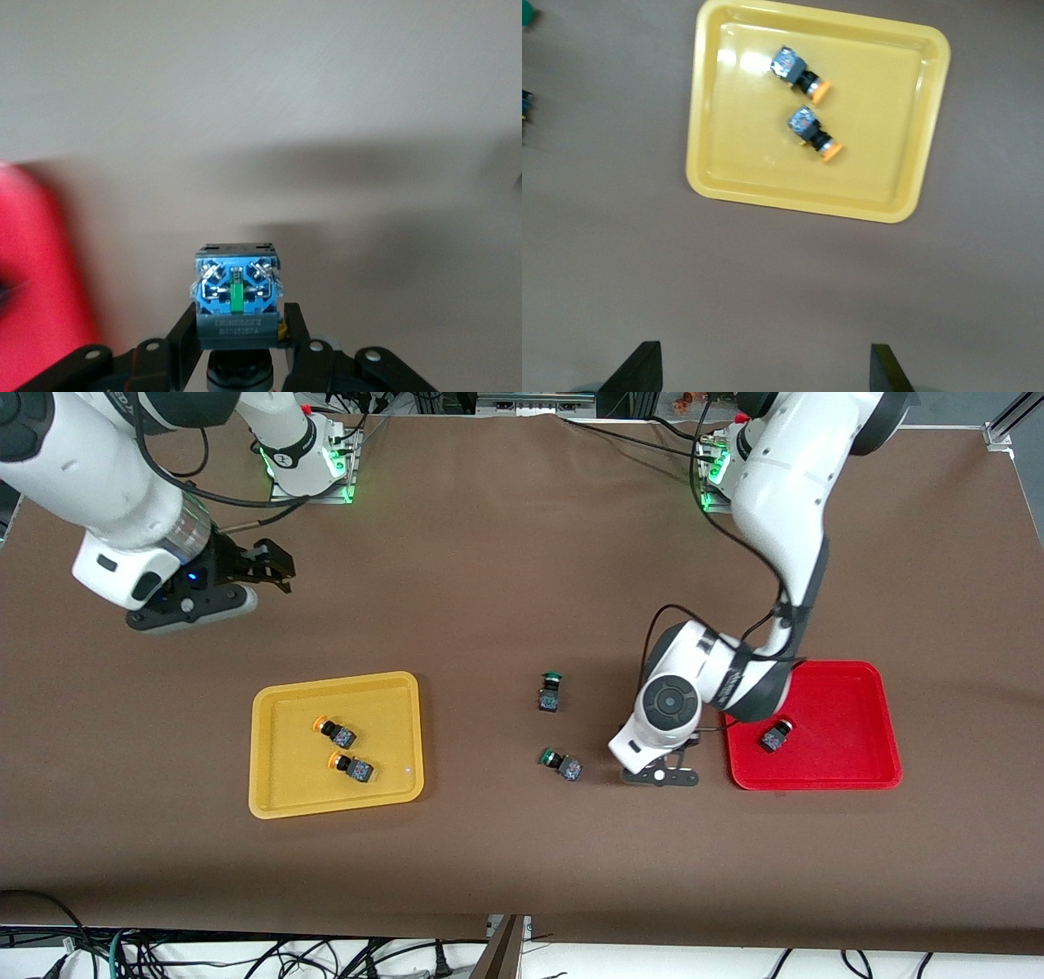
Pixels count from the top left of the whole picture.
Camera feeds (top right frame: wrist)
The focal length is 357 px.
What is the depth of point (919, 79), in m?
0.492
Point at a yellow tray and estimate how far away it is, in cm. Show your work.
Position in the image: (808, 204)
Edges: (691, 92), (934, 127)
Size in pixels = √((934 - 691)² + (127 - 92)²) = 246 px
Physical size ≈ 33.5 cm
Distance from the camera = focal length × physical size / size in pixels = 357 × 33.5 / 246 = 48.6 cm
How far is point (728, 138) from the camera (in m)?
0.513
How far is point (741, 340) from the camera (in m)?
0.590
